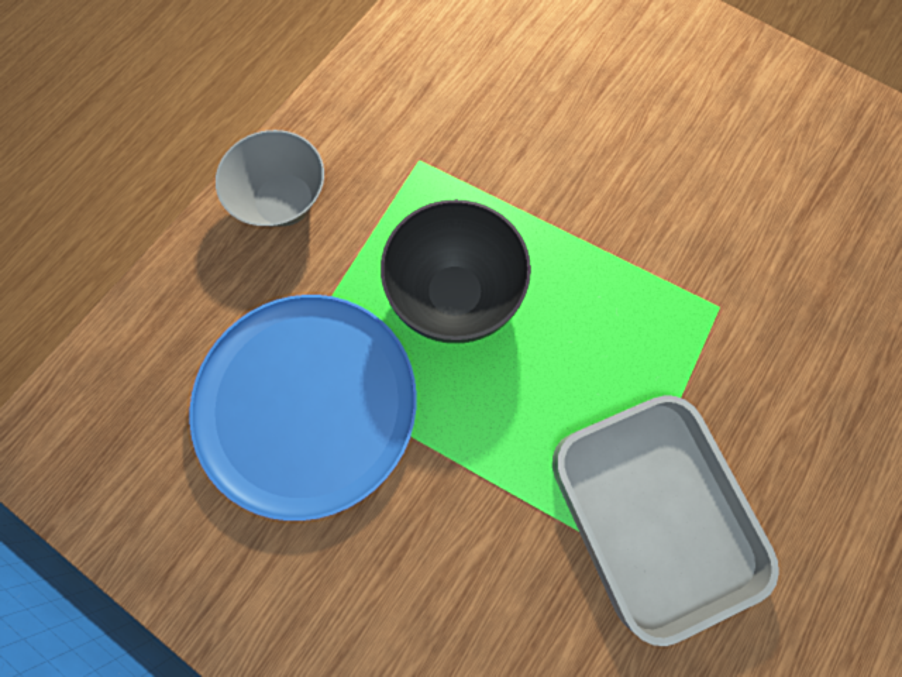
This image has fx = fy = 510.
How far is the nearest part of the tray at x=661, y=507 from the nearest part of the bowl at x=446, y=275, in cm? 13.3
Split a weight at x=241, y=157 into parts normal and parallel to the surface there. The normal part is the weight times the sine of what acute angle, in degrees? 27
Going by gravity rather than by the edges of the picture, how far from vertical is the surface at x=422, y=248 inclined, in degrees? 42
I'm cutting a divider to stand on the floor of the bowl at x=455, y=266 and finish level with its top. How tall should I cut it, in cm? 7.2
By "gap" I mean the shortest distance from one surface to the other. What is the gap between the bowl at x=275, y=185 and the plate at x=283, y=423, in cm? 8.0
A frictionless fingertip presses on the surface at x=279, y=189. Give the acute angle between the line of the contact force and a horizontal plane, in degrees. 90
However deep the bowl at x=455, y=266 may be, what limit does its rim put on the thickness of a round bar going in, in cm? 15.0
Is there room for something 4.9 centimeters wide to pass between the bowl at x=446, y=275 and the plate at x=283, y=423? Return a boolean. false
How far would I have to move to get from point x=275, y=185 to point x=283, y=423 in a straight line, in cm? 29.4
